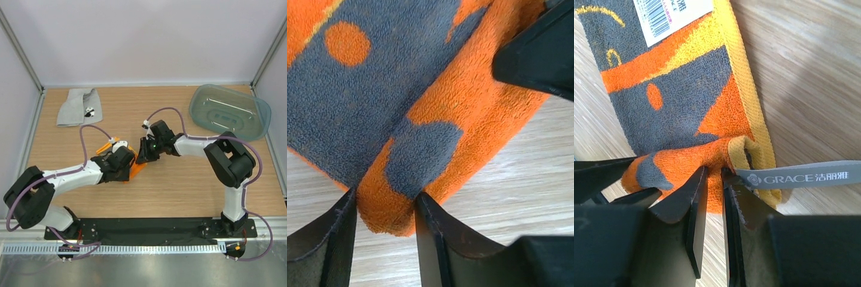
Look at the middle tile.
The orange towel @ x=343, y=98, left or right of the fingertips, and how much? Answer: 2.0 cm left to line up with the orange towel @ x=343, y=98.
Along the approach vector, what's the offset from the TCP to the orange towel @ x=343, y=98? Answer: Something like 2.6 cm.
